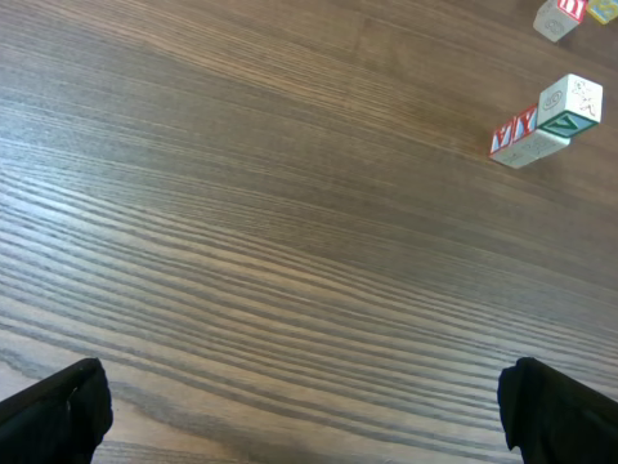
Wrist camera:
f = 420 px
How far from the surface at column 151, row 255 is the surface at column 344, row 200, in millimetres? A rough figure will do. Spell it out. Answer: one hundred forty-nine millimetres
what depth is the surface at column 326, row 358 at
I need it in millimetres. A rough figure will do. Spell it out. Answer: three hundred three millimetres
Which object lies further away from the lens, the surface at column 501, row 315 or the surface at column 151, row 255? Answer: the surface at column 501, row 315
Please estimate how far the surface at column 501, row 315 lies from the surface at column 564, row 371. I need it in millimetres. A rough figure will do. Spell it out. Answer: seventy-four millimetres
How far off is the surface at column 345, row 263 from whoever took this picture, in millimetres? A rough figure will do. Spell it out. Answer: three hundred twenty-one millimetres
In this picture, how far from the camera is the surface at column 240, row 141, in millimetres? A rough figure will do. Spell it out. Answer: three hundred twenty-one millimetres
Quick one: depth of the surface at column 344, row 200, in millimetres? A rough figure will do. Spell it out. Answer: three hundred thirty-two millimetres
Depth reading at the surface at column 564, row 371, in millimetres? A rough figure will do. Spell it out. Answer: three hundred forty-nine millimetres
